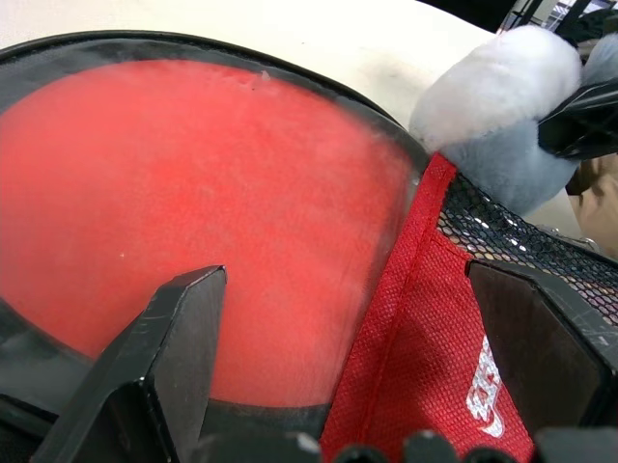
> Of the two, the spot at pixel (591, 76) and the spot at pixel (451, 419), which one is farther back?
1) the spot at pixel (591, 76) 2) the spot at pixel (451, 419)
1) the spot at pixel (591, 76)
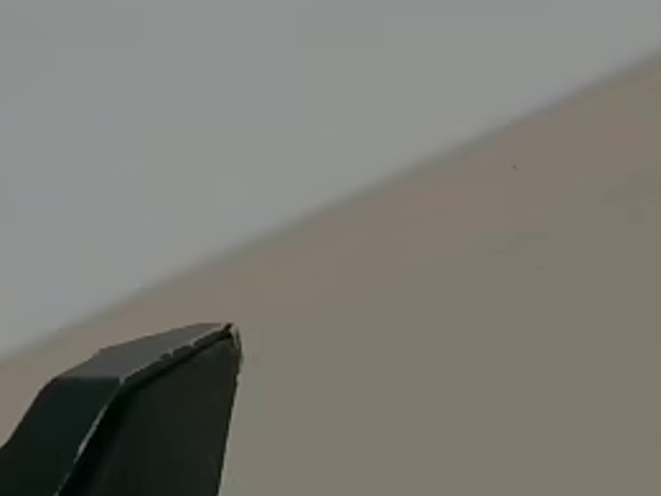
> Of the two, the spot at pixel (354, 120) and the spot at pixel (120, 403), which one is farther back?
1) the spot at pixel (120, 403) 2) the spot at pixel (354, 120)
2) the spot at pixel (354, 120)
